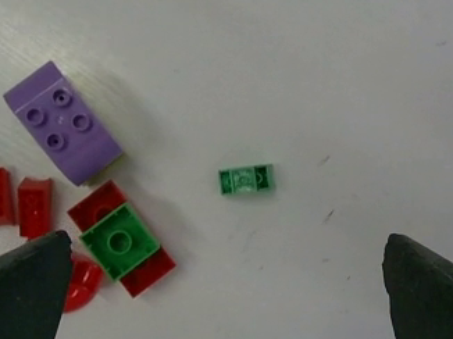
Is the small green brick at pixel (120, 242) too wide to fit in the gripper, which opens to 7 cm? nope
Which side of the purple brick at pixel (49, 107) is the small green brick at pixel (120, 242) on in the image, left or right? right
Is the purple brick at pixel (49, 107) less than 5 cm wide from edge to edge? yep
